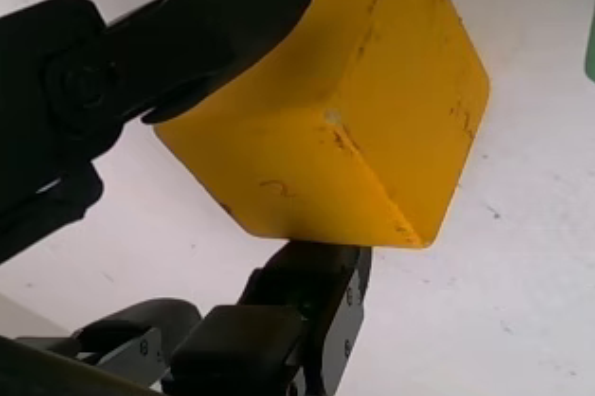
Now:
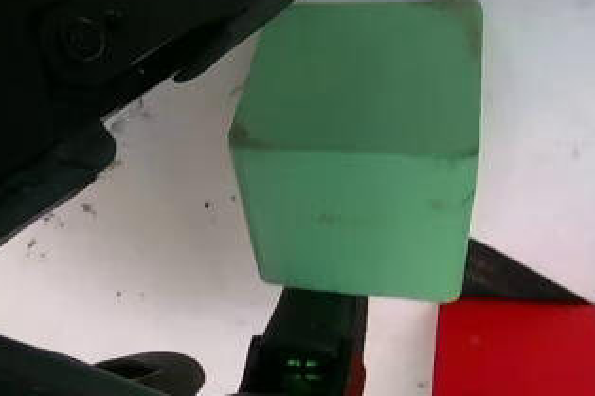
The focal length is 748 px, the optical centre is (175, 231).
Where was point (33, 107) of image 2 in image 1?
on the gripper
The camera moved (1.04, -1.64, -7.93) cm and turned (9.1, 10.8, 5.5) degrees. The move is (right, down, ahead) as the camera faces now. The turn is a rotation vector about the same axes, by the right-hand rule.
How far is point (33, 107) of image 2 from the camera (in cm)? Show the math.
Same point in image 1: it moves with the camera, so can't triangulate
Estimated depth ≈ 8.7 cm
